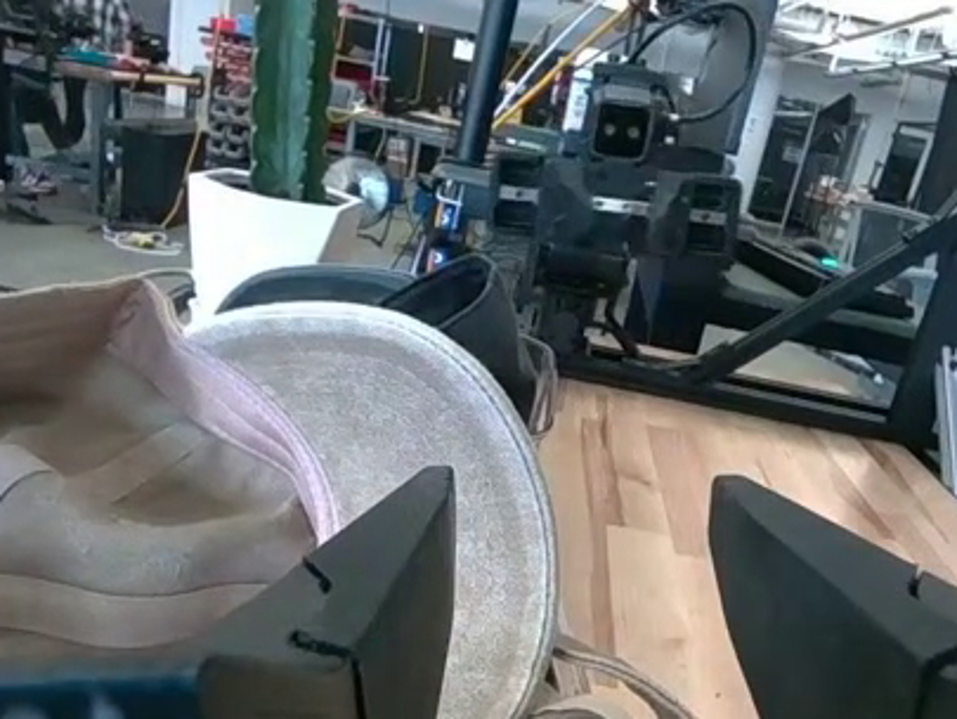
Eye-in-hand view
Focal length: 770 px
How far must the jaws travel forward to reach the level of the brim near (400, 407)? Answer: 0.097 m or so.
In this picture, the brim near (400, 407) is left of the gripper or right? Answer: The brim near (400, 407)? left.
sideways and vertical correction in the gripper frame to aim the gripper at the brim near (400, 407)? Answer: Shift 0.044 m to the left and 0.026 m down.
